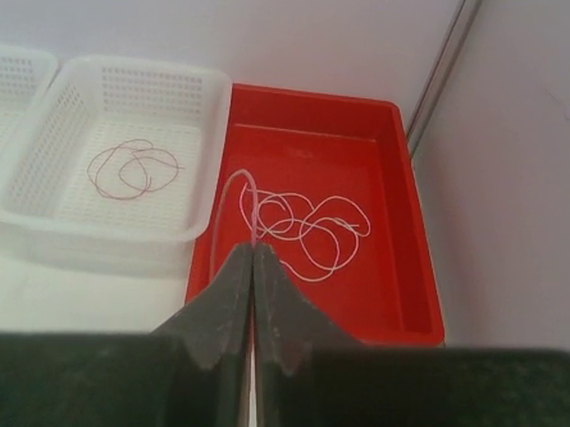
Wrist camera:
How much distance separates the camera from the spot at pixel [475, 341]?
I'd say 64.5 centimeters.

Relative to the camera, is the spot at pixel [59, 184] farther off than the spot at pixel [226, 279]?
yes

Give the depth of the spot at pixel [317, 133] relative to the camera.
The camera is 88.6 centimeters from the spot at pixel [317, 133].

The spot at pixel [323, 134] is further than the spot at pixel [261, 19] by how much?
Roughly 13.7 centimeters.

